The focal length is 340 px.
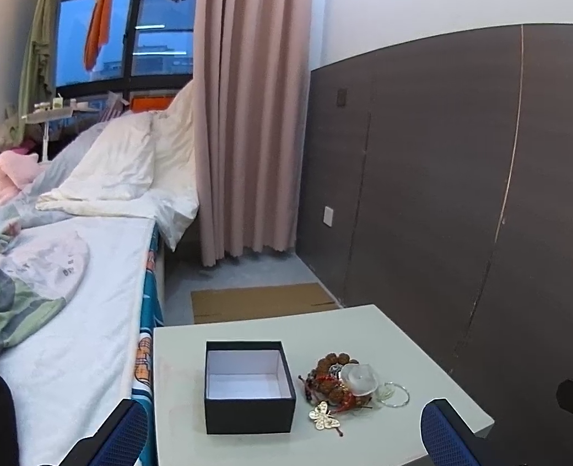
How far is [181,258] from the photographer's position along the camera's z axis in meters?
1.98

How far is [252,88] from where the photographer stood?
1.74 metres

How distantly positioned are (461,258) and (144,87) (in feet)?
8.73

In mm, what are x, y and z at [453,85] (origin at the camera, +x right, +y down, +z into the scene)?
(502, -480, 892)

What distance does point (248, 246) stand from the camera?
6.742 feet

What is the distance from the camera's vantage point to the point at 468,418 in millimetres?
370

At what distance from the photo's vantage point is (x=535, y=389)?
588mm

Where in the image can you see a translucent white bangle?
(361, 379)

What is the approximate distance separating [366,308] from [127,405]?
0.62m

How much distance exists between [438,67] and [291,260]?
1.47 meters

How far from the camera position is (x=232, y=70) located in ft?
5.52

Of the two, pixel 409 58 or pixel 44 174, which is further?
pixel 44 174

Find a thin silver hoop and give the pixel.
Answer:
(394,395)

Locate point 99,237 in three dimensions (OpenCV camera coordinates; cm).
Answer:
(-61.8, -1.1, 100.9)

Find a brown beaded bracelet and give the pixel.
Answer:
(334,365)

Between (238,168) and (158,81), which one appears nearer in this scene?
(238,168)

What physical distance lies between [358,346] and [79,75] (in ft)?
9.92

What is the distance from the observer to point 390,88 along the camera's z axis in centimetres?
120.5

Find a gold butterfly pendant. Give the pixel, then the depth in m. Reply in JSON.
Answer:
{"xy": [324, 417], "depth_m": 0.379}

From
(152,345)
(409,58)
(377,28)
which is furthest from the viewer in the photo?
(377,28)

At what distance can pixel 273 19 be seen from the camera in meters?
1.65
